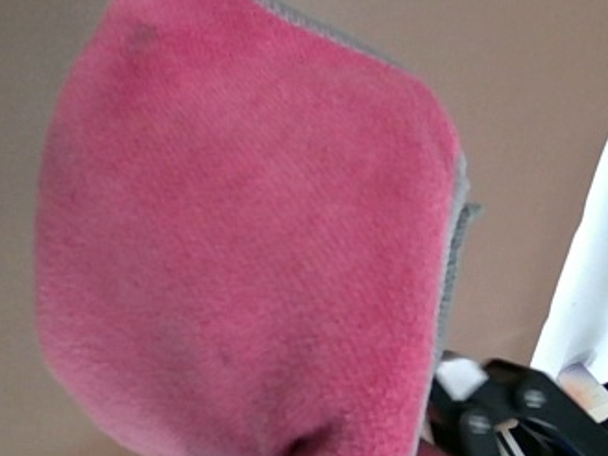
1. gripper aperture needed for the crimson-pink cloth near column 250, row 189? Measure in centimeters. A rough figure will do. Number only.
10
